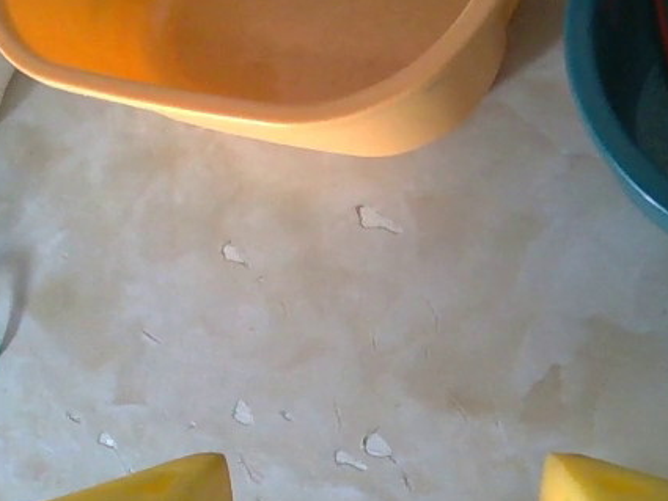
Compute the depth of the surface at <318, 385> in camera coordinates.
Options: 42.4 centimetres | 20.1 centimetres
Answer: 20.1 centimetres
what depth is the orange tray at <272, 10> at
Options: 46.1 centimetres | 22.8 centimetres
Answer: 22.8 centimetres
What's the depth to the surface at <368, 186>?
Options: 10.5 centimetres | 5.3 centimetres | 20.6 centimetres | 40.6 centimetres
Answer: 20.6 centimetres
How far away does the surface at <85, 62> sit from the point where this was shot?
Options: 13.4 centimetres | 8.4 centimetres | 21.2 centimetres | 5.3 centimetres
Answer: 21.2 centimetres
